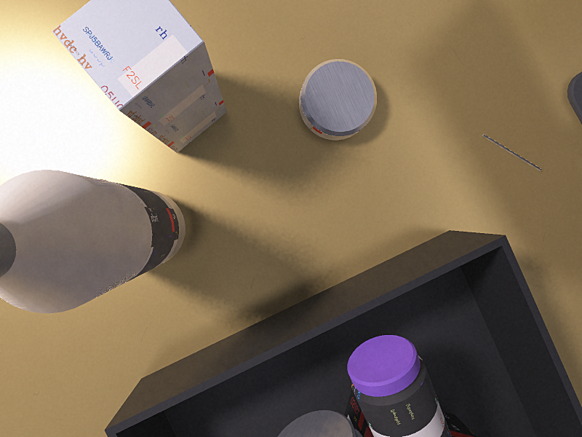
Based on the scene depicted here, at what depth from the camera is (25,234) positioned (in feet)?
0.703

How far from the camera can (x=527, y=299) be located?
406mm

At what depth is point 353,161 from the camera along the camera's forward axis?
515 mm

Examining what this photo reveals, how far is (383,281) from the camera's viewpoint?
43.8cm

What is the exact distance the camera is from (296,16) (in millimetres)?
508

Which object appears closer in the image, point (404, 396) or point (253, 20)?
point (404, 396)

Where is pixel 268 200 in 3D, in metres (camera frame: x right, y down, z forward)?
(-0.027, -0.021, 0.508)

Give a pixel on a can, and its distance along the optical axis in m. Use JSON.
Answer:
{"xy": [337, 99], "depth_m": 0.477}

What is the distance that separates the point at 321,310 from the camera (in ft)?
1.430

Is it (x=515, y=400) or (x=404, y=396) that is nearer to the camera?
(x=404, y=396)

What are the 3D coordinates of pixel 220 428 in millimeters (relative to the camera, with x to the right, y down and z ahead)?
(-82, 243, 504)

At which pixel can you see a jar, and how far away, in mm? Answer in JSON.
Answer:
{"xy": [395, 390], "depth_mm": 344}

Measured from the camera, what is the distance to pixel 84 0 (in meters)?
0.491

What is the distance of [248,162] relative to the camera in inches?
19.92

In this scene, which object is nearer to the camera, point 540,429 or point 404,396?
point 404,396

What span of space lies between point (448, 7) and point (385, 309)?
36.8 centimetres

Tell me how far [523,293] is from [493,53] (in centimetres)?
29.5

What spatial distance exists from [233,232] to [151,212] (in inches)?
6.07

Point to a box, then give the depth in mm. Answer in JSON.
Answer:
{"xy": [147, 65], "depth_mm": 294}

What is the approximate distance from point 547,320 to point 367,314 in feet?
0.737
